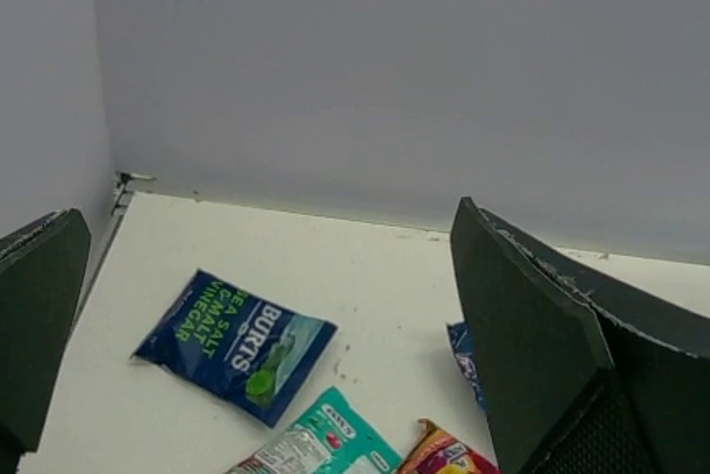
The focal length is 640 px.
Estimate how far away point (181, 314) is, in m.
0.699
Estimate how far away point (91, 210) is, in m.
0.851
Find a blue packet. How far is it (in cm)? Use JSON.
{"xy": [240, 346], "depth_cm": 67.7}
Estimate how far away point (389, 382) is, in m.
0.697
